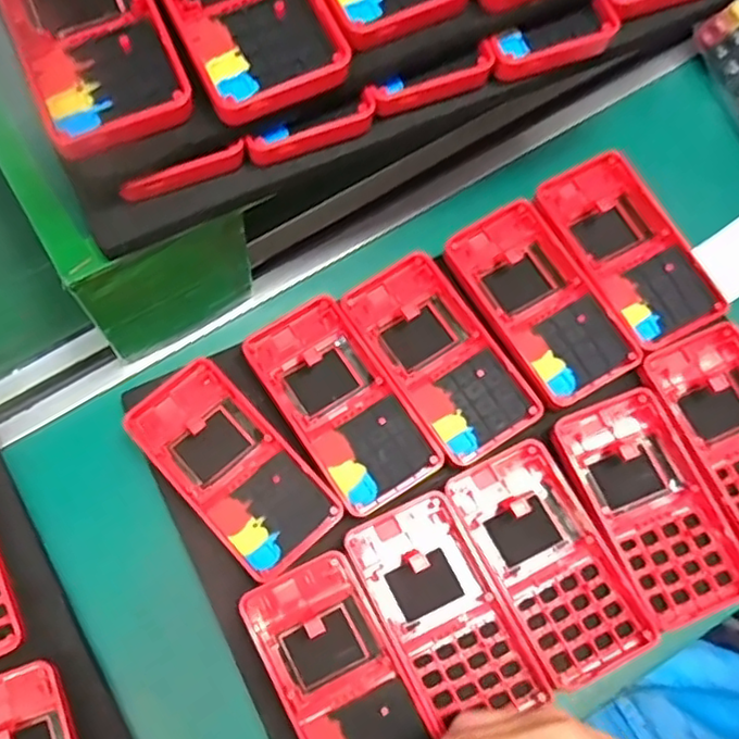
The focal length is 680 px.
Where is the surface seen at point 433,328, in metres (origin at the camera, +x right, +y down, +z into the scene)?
(0.036, -0.023, 0.419)

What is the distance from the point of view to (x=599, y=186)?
1.503 ft

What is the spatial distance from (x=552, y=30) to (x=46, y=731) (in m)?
0.427

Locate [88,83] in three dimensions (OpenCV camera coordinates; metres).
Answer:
(-0.121, -0.121, 0.294)

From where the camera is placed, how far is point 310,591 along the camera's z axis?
346mm

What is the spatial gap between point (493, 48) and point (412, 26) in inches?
1.78

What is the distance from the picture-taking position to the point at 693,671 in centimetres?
48.7

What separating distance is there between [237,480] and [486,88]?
0.233 m

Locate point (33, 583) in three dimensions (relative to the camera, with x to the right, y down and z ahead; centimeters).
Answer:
(-17.9, 11.4, 33.5)

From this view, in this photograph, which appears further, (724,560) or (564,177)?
(564,177)

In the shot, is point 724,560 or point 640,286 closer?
point 724,560

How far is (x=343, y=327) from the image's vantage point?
39.9 centimetres

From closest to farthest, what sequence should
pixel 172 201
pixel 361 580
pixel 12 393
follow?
pixel 172 201 → pixel 361 580 → pixel 12 393

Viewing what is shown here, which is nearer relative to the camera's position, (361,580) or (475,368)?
(361,580)

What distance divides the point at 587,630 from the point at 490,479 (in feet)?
0.302

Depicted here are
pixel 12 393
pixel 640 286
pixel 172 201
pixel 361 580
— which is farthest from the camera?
pixel 640 286

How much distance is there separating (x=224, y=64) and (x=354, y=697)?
30.0cm

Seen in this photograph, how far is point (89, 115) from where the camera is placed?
0.288 meters

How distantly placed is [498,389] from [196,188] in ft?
0.646

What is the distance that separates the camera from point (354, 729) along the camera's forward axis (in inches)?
12.62

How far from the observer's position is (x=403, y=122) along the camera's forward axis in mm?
348

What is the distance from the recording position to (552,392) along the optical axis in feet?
1.301

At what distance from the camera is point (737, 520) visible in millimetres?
377
